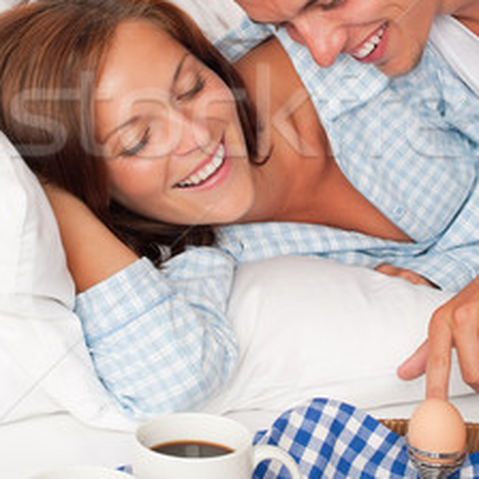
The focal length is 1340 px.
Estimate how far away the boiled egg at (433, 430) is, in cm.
121.6
